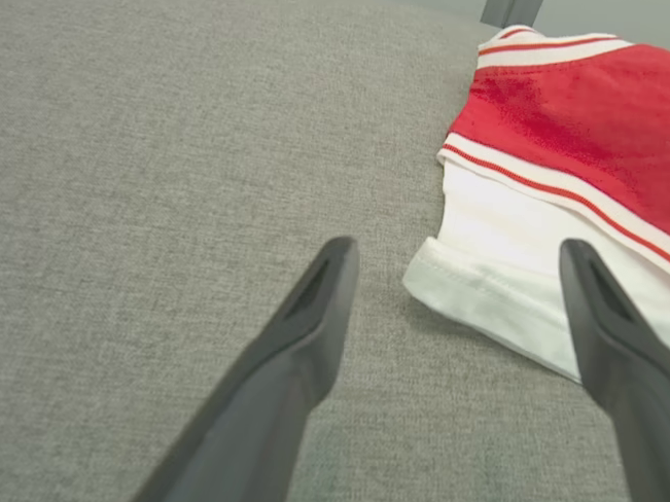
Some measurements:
Q: Between the surface at [40, 418] and the surface at [626, 136], what's closest to the camera?
A: the surface at [40, 418]
Q: Between the surface at [12, 401] and the surface at [650, 289], what's closest to the camera?
A: the surface at [12, 401]
Q: Between the surface at [529, 169] and the surface at [239, 337], what's closest to the camera?
A: the surface at [239, 337]
Q: What's the range from the camera to the surface at [86, 281]? Spell it out.
A: seventeen centimetres
Q: how far apart the surface at [40, 418] and the surface at [239, 337]
Spell it out.
A: five centimetres
Q: Give the 3D distance separating the surface at [650, 289] and the surface at [86, 281]. Spell it out.
A: twenty centimetres
